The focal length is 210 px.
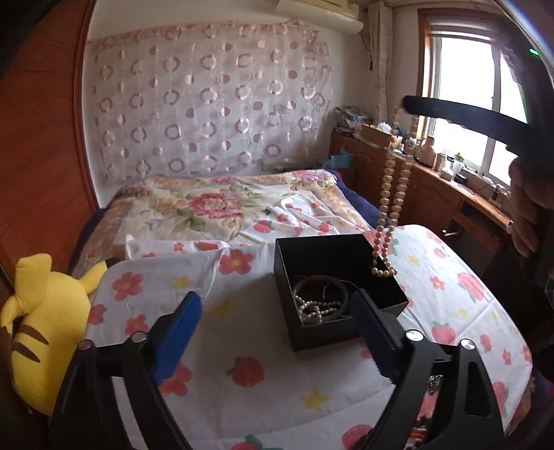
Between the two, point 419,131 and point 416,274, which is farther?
point 419,131

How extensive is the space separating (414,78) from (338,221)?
1.765 metres

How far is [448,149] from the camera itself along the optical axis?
1313mm

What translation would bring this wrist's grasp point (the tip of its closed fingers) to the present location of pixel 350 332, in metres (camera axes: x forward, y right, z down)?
(0.069, 0.079, 0.067)

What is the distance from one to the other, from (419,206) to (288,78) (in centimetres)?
157.1

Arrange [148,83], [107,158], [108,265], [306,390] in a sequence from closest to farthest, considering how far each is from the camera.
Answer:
[306,390], [108,265], [148,83], [107,158]

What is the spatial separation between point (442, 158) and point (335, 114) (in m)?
1.216

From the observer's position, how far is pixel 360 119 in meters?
1.797

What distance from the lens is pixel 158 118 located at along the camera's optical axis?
4.702 feet

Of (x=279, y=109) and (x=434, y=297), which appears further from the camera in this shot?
(x=279, y=109)

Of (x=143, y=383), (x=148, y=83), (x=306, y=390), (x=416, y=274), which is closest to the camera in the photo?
(x=143, y=383)

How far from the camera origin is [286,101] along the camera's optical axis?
171.7 centimetres

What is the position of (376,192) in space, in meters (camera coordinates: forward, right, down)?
(1.656, 0.849, -0.369)

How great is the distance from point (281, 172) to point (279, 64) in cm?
110.4

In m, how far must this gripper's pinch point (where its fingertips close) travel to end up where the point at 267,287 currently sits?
0.149

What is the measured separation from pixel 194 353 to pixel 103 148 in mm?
2111

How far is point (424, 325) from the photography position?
22.2 cm

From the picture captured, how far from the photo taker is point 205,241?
2.279 ft

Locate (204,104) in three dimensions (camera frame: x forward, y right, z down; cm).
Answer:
(152.0, -62.7, -113.5)

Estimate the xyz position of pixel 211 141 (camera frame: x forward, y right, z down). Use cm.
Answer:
(174.0, -59.4, -85.5)

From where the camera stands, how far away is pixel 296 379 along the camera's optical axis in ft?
0.578

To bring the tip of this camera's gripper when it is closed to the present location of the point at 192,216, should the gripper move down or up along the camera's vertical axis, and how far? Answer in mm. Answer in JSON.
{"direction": "up", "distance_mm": 119}

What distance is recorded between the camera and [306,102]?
176.0 centimetres

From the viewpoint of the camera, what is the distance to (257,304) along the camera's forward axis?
252 mm

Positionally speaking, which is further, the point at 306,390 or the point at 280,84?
the point at 280,84

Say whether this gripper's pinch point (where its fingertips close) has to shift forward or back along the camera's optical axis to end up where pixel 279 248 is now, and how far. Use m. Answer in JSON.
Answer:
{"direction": "forward", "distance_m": 0.121}

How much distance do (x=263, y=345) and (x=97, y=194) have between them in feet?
7.447
